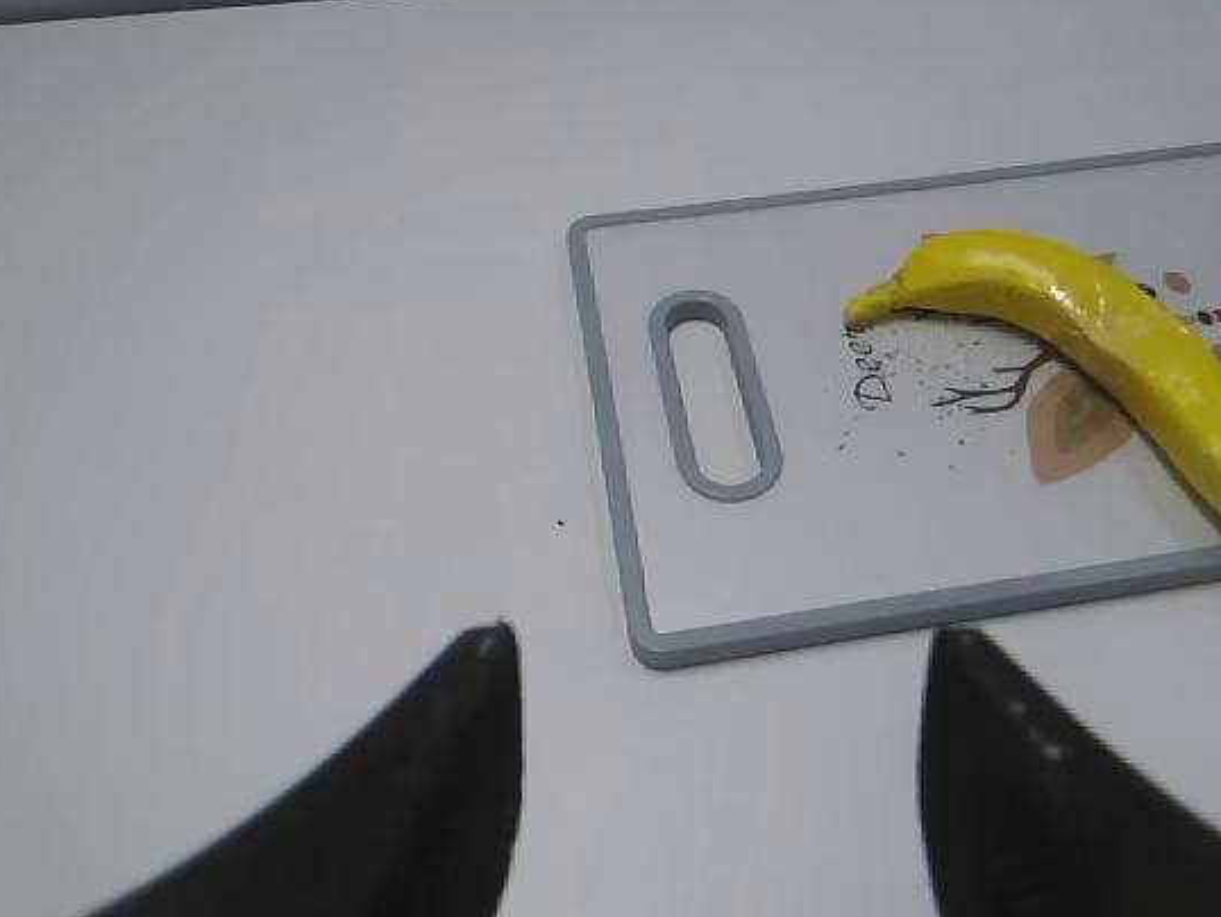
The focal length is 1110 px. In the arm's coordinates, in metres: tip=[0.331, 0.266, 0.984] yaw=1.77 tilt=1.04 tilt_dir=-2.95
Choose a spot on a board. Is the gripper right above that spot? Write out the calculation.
Board: at (650, 584)
Going straight down, the gripper lands: below the image
Error right in the image ~ -0.017 m
Error up in the image ~ 0.146 m
Image right, in the arm's axes = (cos(yaw), sin(yaw)) = (cos(1.77), sin(1.77)) = (-0.198, 0.980)
Image up, in the arm's axes = (-sin(yaw), cos(yaw)) = (-0.980, -0.198)
Move = error right * image right + error up * image up = -0.017 * (-0.198, 0.980) + 0.146 * (-0.980, -0.198) = (-0.140, -0.046) m
New position = tip + move = (0.331, 0.266) + (-0.140, -0.046) = (0.191, 0.220) m
Length of the move = sqrt((-0.140)**2 + (-0.046)**2) = 0.147 m
Lined up (within 0.02 m)? 0.147 >= 0.02, so no
